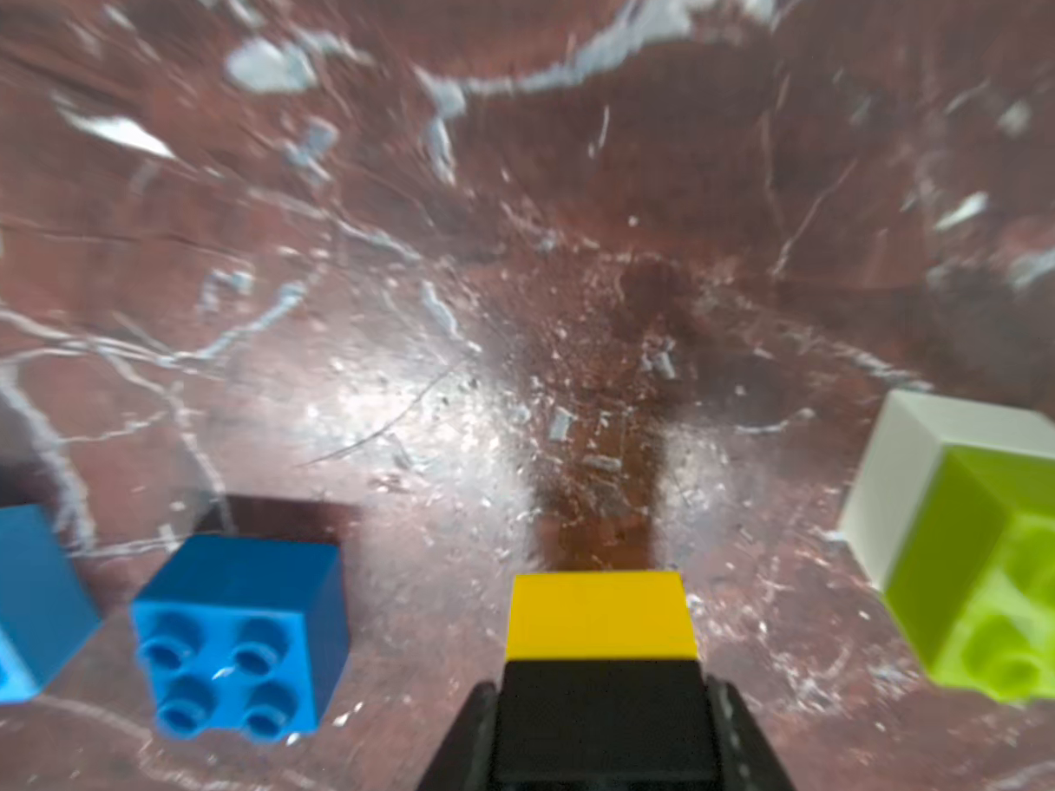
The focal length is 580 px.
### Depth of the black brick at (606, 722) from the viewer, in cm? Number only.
8.1

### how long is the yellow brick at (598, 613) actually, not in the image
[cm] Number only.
3.1

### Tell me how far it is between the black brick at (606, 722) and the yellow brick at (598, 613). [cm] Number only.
2.0

